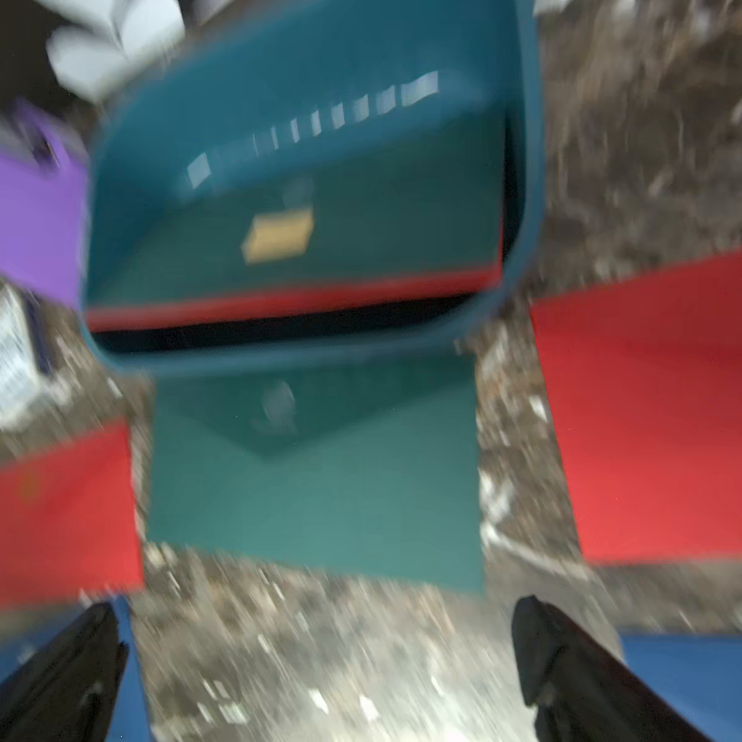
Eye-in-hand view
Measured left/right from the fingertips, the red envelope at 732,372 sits 16cm to the right.
